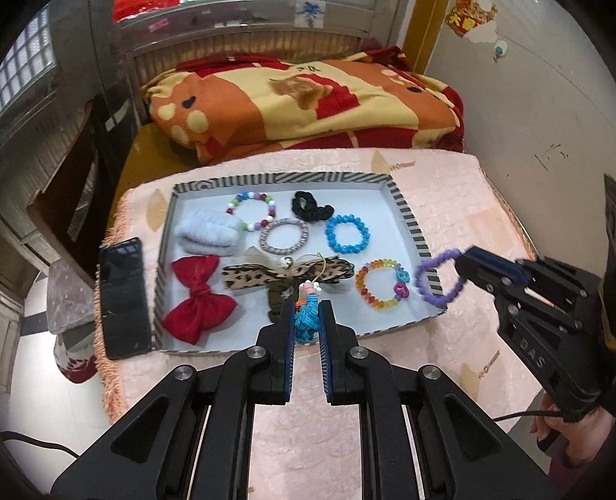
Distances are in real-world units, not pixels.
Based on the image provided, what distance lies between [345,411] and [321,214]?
244mm

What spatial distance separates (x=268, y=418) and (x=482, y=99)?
0.802 meters

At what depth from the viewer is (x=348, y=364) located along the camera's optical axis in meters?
0.073

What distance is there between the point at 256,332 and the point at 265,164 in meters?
0.236

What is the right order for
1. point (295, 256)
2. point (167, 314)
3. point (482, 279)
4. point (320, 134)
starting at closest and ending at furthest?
1. point (482, 279)
2. point (167, 314)
3. point (295, 256)
4. point (320, 134)

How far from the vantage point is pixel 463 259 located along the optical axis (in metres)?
0.149

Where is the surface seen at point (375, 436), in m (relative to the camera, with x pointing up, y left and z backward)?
(-0.045, -0.017, -0.042)

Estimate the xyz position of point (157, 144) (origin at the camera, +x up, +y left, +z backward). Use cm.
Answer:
(22.7, 31.4, -39.8)

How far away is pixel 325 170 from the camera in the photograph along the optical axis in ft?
1.180

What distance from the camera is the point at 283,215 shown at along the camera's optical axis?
32.1cm

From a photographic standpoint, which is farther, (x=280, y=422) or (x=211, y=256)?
(x=211, y=256)

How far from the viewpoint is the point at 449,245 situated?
1.104 feet

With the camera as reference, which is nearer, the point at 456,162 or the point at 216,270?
the point at 216,270

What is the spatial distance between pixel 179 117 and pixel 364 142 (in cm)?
31.9

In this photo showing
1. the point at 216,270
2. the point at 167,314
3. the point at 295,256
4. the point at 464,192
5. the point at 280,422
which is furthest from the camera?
the point at 464,192

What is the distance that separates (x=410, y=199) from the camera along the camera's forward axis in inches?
14.69

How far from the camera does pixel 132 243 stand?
0.263m

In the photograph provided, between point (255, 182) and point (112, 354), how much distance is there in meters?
0.298

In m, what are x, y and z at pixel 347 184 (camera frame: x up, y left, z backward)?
(0.102, -0.066, -0.350)

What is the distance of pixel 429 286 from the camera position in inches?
10.63

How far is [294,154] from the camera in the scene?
0.348m

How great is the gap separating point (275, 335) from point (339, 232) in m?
0.242

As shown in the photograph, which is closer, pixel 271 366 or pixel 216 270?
pixel 271 366
